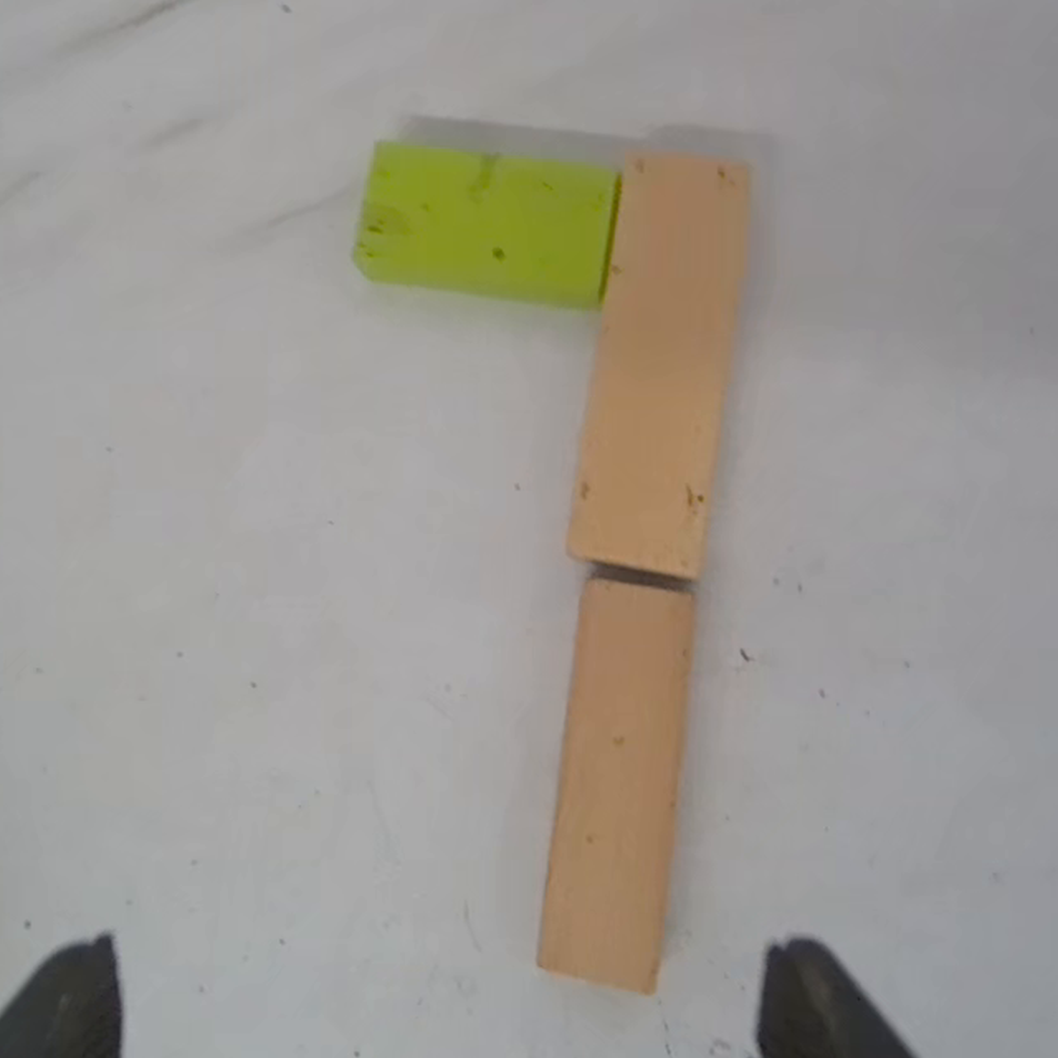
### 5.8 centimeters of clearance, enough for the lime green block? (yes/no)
Yes

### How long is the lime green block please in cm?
About 6.0 centimeters, I think.

